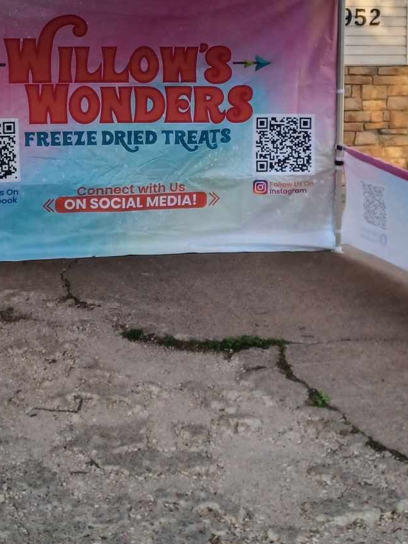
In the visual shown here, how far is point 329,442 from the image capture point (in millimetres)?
3723

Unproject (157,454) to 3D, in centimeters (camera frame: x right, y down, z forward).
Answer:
(-19, 71, 357)

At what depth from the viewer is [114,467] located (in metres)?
3.44

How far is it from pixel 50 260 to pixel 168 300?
1.27 m

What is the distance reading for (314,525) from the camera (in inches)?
123

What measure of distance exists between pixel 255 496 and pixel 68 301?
248 centimetres

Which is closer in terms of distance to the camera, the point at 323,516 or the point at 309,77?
the point at 323,516

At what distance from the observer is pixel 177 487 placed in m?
3.33

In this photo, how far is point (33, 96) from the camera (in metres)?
5.68

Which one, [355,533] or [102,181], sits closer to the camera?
[355,533]

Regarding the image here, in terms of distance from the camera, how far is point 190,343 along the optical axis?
15.8 feet

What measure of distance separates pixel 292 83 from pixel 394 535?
3787 mm

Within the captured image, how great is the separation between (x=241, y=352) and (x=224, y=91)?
2.16 meters

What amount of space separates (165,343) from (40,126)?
189cm

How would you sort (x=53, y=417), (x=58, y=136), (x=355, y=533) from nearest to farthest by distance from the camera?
(x=355, y=533) < (x=53, y=417) < (x=58, y=136)

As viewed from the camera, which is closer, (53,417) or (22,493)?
(22,493)

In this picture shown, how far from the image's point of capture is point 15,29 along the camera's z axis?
5.56m

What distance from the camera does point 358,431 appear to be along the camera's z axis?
12.5ft

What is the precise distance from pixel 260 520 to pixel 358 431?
835 millimetres

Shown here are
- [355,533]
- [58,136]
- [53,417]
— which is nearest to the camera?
[355,533]

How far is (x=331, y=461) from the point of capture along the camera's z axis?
3571 mm

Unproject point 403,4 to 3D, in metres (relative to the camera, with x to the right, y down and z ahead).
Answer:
(2.22, -2.96, 9.33)

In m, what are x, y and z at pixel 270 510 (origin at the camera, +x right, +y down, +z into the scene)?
(0.23, 0.83, 3.21)
